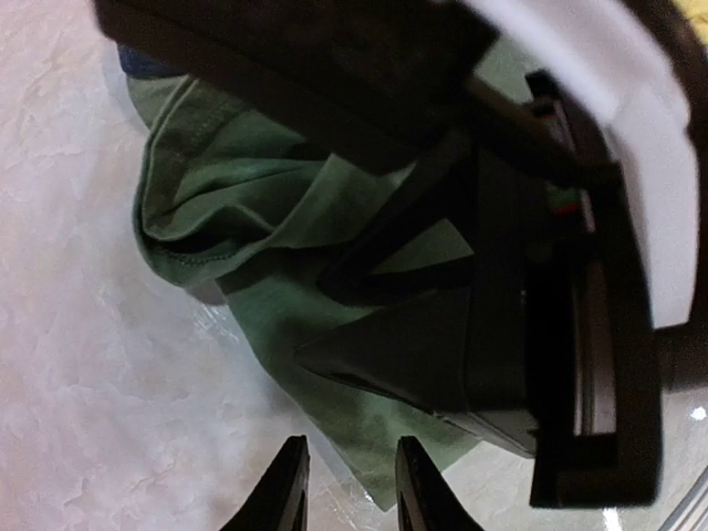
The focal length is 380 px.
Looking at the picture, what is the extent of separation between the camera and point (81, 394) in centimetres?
13.9

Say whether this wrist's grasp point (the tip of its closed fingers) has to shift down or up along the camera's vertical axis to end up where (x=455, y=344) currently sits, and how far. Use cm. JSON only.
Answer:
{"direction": "up", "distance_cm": 3.9}

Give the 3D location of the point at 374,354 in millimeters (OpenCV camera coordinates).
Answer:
(5, 19, 76)

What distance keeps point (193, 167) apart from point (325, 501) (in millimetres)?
159

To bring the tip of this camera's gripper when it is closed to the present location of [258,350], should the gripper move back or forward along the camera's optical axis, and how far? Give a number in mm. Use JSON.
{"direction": "forward", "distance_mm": 45}

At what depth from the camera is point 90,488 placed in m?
0.131

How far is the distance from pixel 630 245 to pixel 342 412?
0.118 metres

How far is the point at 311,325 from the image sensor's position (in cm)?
14.2

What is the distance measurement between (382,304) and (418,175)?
0.181ft

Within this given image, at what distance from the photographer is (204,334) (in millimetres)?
153

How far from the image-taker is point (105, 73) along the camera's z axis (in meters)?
0.160

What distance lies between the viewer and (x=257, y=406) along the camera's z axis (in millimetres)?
152

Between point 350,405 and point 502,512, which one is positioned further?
point 502,512

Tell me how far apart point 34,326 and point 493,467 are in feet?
0.796

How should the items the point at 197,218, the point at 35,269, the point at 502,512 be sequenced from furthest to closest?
the point at 502,512 → the point at 35,269 → the point at 197,218

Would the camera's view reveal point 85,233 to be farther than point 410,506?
Yes

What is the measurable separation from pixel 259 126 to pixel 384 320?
0.321ft

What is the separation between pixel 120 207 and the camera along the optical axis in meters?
0.154

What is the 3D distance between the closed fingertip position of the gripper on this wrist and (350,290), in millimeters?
59

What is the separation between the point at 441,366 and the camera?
2.23 inches

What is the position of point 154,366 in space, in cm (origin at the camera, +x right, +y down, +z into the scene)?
(-8.8, 4.8, 14.7)

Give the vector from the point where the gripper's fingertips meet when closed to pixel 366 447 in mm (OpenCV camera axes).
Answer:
(6, 22, 45)

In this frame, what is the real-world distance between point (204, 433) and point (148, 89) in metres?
0.159

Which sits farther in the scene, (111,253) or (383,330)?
(111,253)

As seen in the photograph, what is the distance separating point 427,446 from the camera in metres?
0.146

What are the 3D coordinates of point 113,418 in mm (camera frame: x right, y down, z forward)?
(-110, 74, 140)

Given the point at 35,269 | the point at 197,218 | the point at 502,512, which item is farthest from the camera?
the point at 502,512
